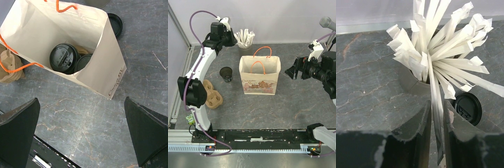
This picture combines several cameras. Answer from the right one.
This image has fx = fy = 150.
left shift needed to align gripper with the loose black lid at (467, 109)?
No

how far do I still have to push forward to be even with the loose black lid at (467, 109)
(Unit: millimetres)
133 millimetres

